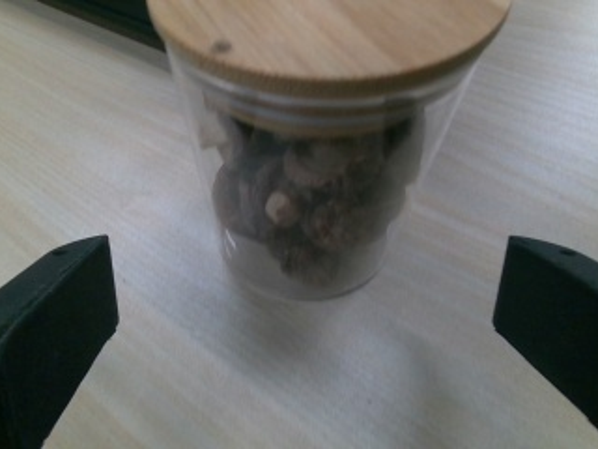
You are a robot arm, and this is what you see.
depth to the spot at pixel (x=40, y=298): 6.2 cm.
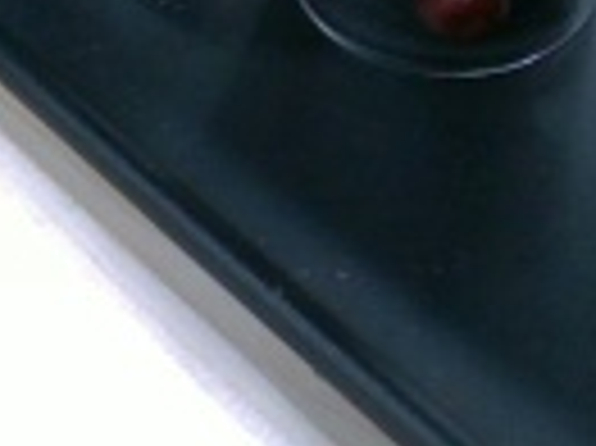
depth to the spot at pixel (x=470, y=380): 16.1 cm.
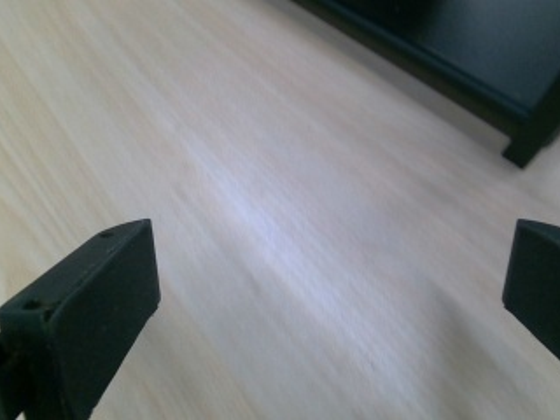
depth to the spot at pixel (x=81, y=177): 14.5 cm.
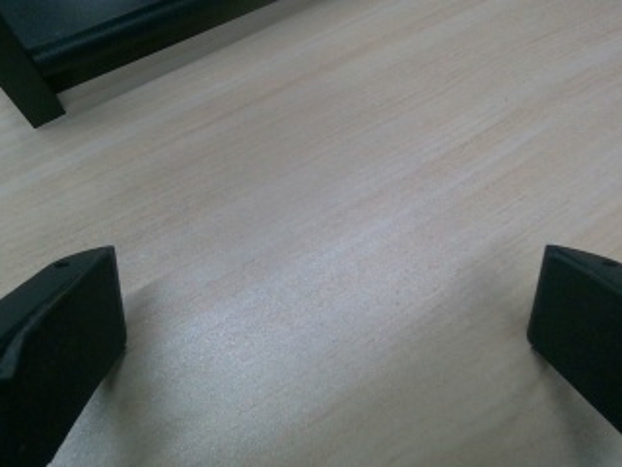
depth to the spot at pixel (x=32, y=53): 11.1 cm.
